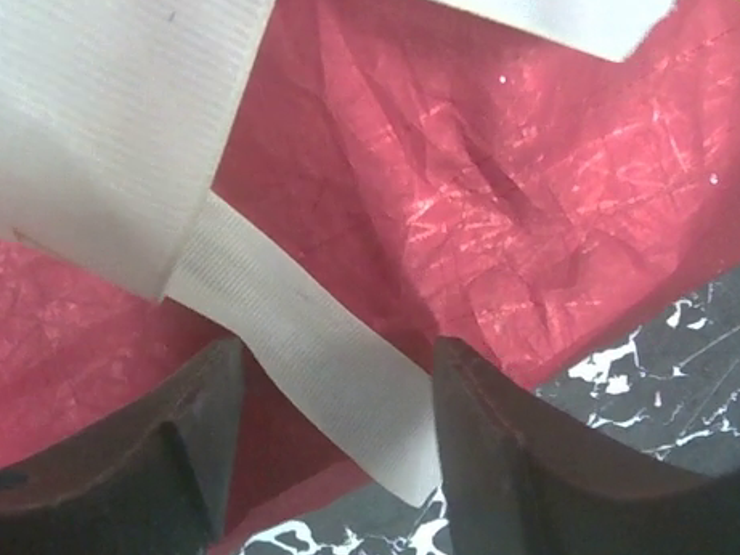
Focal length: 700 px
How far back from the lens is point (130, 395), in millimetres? 149 mm
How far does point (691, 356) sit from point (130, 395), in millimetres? 167 mm
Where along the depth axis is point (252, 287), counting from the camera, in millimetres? 140 mm
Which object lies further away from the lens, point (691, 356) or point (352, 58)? Point (691, 356)
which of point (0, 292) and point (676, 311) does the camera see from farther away Point (676, 311)
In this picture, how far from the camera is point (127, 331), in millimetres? 145 mm
